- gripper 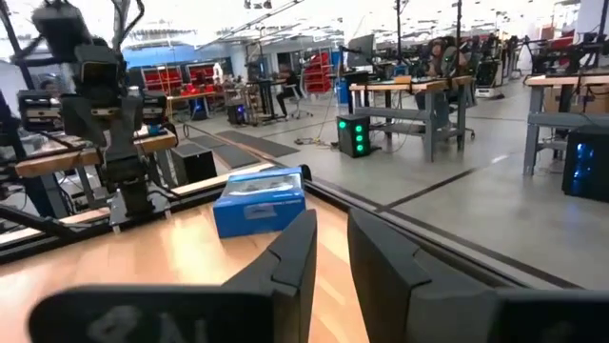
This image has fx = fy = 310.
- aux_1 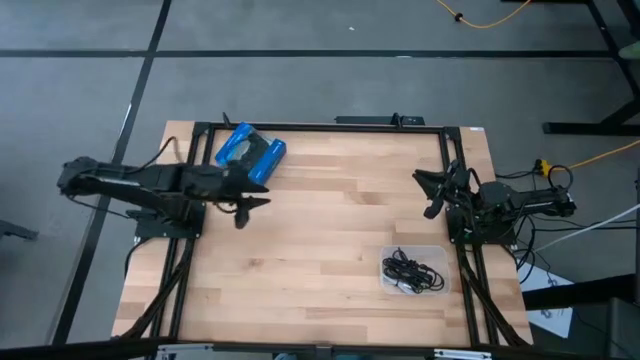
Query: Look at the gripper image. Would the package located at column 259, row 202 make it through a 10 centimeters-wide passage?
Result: Nope
